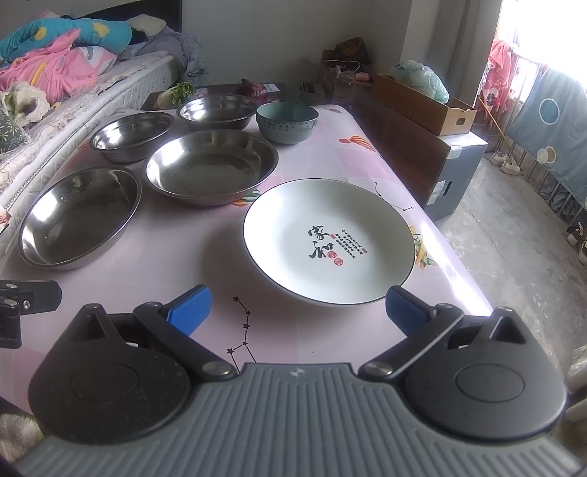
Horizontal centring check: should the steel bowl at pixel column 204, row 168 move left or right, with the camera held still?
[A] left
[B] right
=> B
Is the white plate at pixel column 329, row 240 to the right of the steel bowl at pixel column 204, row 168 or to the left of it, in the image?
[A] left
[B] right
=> B
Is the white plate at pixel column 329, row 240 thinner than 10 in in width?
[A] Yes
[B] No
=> A
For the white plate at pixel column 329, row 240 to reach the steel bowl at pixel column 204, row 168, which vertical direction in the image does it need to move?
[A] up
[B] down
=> A
